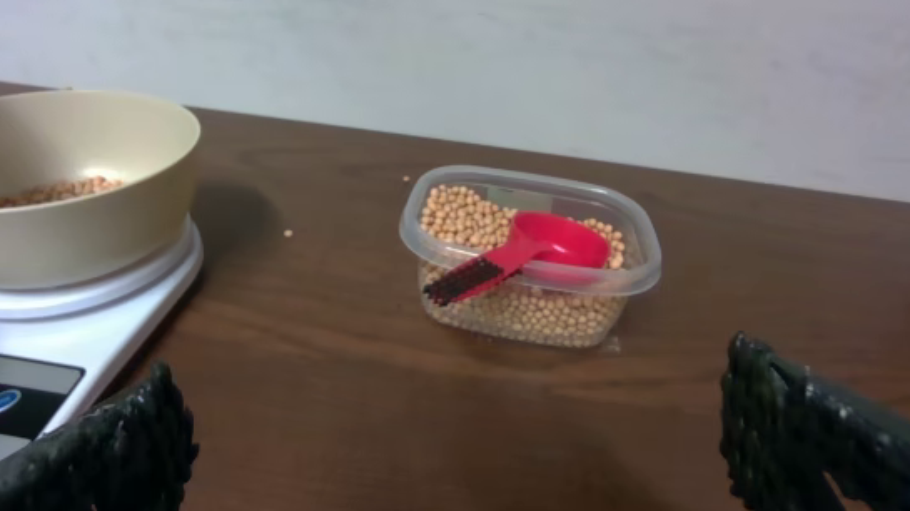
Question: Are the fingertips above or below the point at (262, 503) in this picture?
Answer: above

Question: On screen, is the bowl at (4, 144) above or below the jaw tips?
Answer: above

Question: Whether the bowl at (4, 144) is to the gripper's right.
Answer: no

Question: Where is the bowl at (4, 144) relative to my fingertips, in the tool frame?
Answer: left: 290 millimetres, down: 34 millimetres, forward: 268 millimetres

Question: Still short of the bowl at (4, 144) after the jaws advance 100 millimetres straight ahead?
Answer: yes

